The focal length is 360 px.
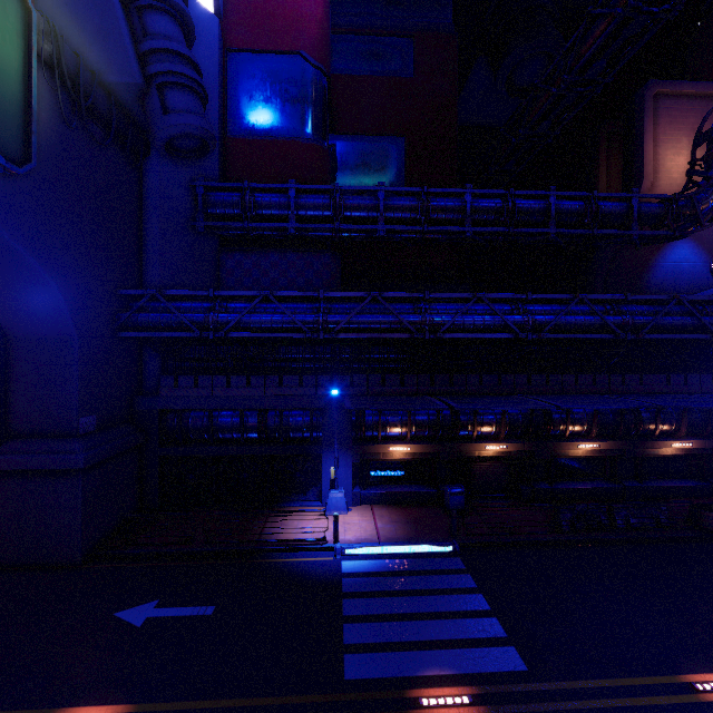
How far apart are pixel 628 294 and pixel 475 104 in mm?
35312

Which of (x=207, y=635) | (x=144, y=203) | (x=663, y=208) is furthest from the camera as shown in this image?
(x=663, y=208)

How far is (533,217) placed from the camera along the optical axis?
69.5 ft

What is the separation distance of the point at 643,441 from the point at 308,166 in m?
24.6

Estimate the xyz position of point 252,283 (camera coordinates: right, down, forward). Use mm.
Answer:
(-6172, -4324, 21125)

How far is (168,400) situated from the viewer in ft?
57.4

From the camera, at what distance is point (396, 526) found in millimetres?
15930

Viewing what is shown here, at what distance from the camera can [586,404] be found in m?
14.5

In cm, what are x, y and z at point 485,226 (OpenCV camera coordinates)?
(811, -818, 2247)

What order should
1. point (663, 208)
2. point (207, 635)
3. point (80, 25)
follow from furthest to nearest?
1. point (663, 208)
2. point (80, 25)
3. point (207, 635)

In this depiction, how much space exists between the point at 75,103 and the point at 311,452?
1700cm

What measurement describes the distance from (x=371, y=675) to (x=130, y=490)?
44.1ft

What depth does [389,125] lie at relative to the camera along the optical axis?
3017 centimetres

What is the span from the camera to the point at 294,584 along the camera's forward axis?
12180 mm

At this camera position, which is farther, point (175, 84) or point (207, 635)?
point (175, 84)

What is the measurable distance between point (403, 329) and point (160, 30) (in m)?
16.7

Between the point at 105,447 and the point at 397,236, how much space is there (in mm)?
17868

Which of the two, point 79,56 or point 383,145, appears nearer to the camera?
point 79,56

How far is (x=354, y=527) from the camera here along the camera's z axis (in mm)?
15828

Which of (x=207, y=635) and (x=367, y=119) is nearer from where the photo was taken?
(x=207, y=635)

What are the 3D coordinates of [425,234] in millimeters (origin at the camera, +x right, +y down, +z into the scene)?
(4096, -7293, 21312)

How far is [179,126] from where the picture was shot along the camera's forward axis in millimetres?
14914

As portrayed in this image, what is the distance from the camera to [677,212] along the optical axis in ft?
70.1
